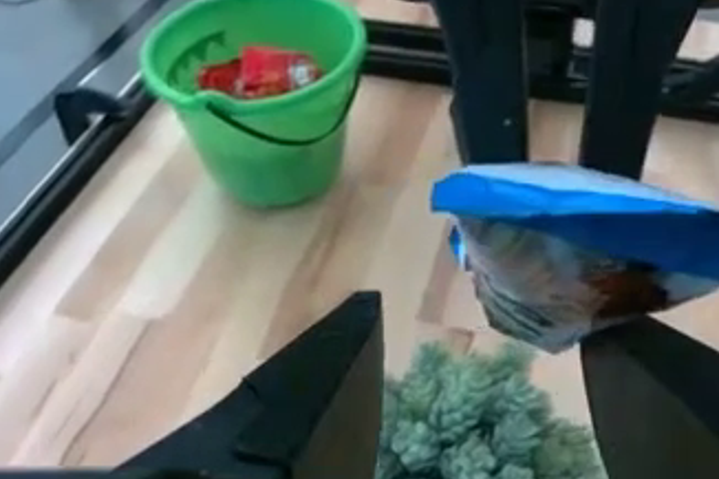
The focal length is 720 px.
Seen from the wrist camera, the blue wrapper at (587, 248) is offset from the fingertips by 8 mm right.
Seen from the wrist camera, the green bucket at (270, 140) is offset from the fingertips by 118 mm left.
Measured along the approach axis, the fingertips are short of the green bucket at (270, 140) by 393 mm.
